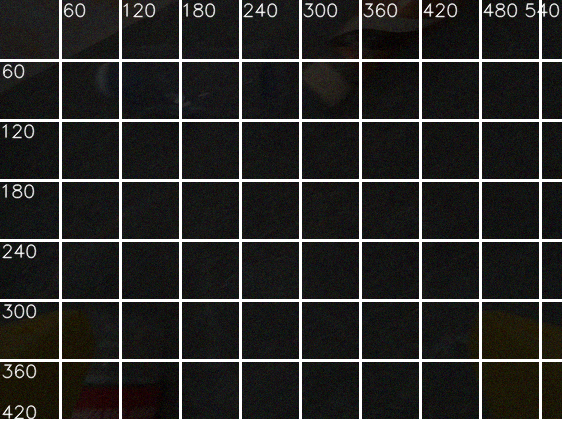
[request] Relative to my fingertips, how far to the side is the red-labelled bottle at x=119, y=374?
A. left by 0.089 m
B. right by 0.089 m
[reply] A
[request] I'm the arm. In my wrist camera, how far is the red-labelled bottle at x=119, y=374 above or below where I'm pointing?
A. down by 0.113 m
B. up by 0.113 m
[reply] A
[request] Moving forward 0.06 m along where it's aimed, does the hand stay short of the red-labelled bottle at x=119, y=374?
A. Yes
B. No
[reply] A
